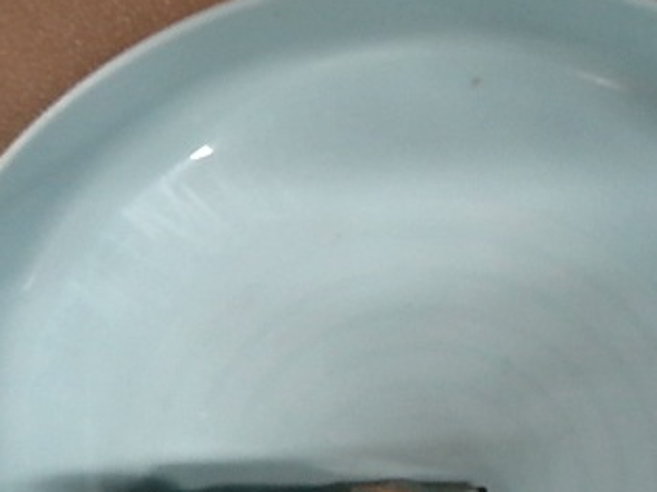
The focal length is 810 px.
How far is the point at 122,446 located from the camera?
0.486ft

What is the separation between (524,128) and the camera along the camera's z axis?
13.1 centimetres

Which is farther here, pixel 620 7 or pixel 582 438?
pixel 582 438

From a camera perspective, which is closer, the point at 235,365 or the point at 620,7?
the point at 620,7

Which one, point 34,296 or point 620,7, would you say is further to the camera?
point 34,296

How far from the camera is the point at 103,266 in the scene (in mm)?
140

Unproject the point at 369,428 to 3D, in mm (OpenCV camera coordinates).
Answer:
(7, 33, 145)

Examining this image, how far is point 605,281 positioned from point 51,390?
9.9 cm

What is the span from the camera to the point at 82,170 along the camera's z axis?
0.131m

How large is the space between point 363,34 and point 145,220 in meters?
0.048

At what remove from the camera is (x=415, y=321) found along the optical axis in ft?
0.461

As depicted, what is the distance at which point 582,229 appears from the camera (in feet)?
0.441

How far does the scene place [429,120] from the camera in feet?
0.431

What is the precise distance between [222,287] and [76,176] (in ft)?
0.100

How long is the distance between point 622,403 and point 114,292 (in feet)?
0.299

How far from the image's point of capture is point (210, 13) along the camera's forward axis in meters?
0.119

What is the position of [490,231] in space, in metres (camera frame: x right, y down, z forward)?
(0.027, -0.002, 0.136)
